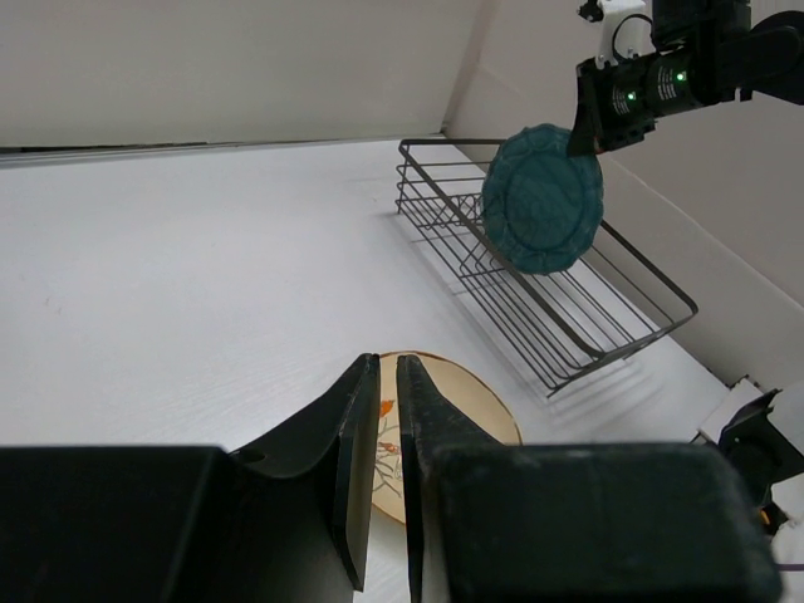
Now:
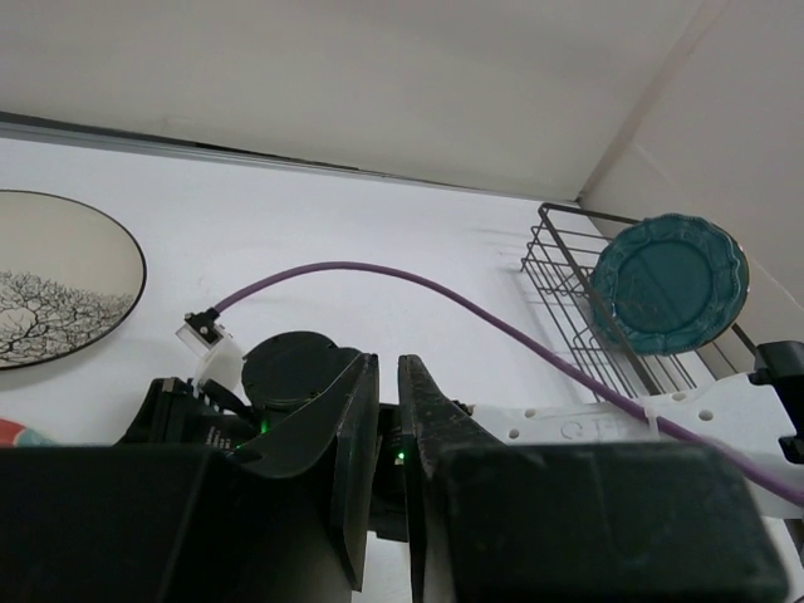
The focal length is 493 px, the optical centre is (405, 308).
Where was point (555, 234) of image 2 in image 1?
[420, 169]
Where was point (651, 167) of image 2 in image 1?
[502, 85]
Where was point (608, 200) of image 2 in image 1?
[469, 125]
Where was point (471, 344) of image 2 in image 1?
[362, 297]
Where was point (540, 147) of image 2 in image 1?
[392, 84]
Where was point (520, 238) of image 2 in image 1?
[391, 180]
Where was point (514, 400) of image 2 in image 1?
[413, 340]
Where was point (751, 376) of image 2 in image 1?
moved
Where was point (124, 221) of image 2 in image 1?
out of view
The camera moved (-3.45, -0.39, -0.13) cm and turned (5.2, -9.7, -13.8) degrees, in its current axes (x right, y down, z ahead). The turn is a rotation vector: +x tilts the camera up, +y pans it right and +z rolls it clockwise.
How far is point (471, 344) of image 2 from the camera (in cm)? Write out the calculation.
Match in image 1: (362, 297)
Lens distortion: small
With the camera's turn undone = (362, 297) rotated by (-5.2, 9.7, 13.8) degrees = (443, 342)
Shift in x = 443 − 471 = -28 px
Pixels from centre = 443 − 405 = 38 px
Depth = (focal length × move right − pixels from centre × move ahead) / shift = (493 × (-3.45) − 38 × (-0.13)) / (-28) = (-1700.85 − (-4.94)) / (-28) = -1695.91 / (-28) = 60.6 cm
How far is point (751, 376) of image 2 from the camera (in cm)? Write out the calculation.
Match in image 1: it moved, so can't triangulate
Depth ≈ 26.8 cm
